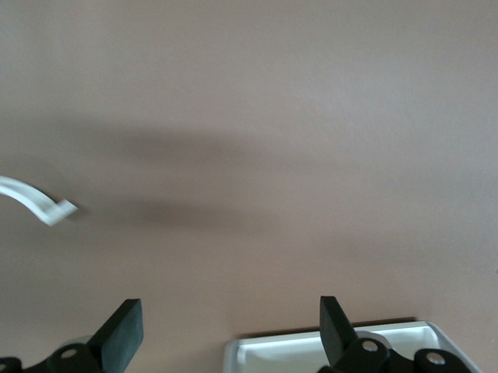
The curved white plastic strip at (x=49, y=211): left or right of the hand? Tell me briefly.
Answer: Easy: left.
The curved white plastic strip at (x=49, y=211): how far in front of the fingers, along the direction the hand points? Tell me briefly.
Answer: Still 17.7 centimetres.
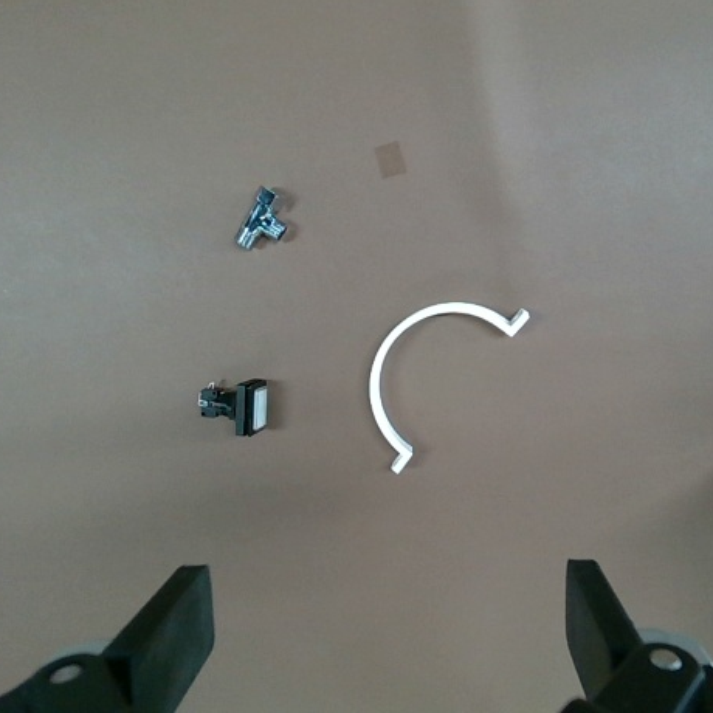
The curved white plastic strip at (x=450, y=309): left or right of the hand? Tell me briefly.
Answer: Easy: right.
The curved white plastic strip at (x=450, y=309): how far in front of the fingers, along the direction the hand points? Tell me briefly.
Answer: Still 41.9 centimetres.
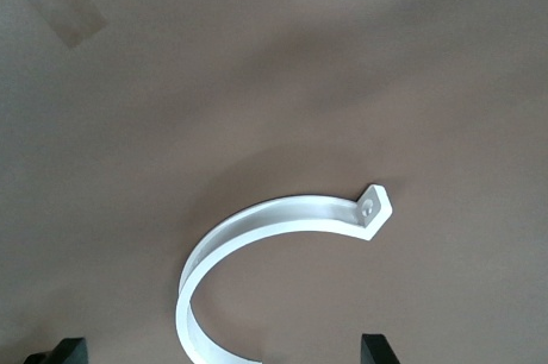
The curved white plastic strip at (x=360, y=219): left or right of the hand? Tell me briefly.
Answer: Easy: right.
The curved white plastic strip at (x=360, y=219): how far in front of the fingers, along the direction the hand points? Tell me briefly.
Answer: Still 11.1 centimetres.
